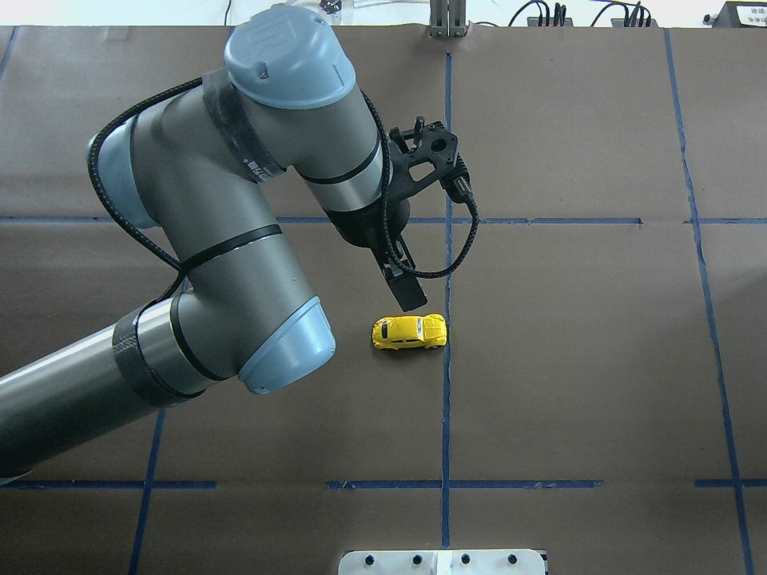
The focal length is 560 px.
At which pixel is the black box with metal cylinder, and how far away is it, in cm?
(753, 13), 110.2 cm
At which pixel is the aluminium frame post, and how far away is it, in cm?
(447, 18), 99.2 cm
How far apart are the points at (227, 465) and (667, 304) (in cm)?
67.6
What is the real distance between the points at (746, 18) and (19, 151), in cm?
133.6
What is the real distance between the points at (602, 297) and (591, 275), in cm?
3.8
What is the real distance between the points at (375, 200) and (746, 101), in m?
0.806
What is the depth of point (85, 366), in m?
0.404
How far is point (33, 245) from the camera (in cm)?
87.6
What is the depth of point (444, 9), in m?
0.972
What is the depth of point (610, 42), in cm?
103.1
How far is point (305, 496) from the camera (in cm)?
74.9
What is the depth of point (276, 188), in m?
0.919
